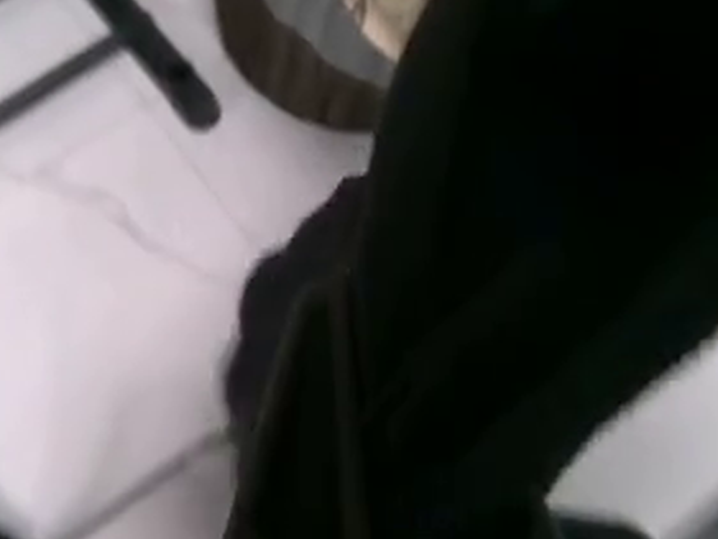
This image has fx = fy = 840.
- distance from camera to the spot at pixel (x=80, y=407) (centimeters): 75
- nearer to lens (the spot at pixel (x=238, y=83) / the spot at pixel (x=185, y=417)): spot at pixel (x=185, y=417)
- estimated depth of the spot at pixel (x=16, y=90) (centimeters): 86
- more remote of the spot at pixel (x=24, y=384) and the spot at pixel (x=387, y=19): spot at pixel (x=24, y=384)
